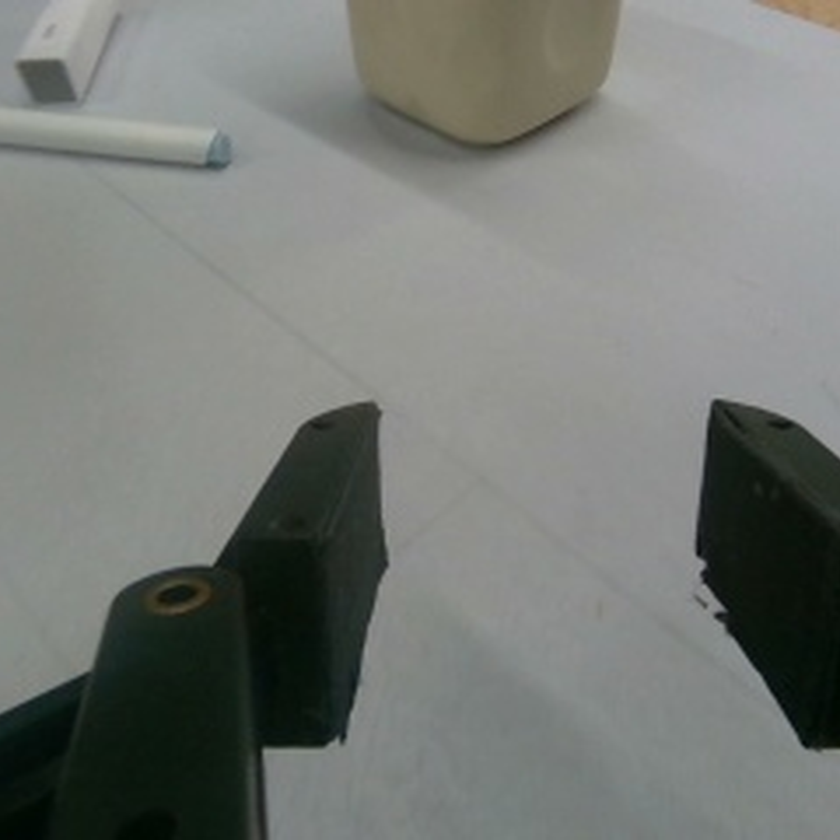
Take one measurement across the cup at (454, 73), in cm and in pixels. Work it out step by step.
True span: about 9.3 cm
Opposite edges: (358, 73), (607, 73)
Span in the image = 607 - 358 = 249 px
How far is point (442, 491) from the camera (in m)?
0.182
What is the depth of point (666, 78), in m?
0.316
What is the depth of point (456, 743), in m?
0.145
